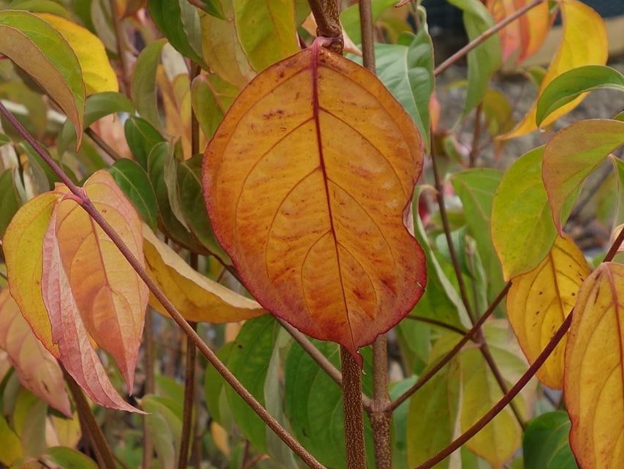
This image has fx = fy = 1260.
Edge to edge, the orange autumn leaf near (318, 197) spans 2 inches.
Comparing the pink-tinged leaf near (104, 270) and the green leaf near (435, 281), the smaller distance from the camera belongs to the pink-tinged leaf.
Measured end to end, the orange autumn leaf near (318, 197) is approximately 3 inches.
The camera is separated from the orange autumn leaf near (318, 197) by 14 inches.
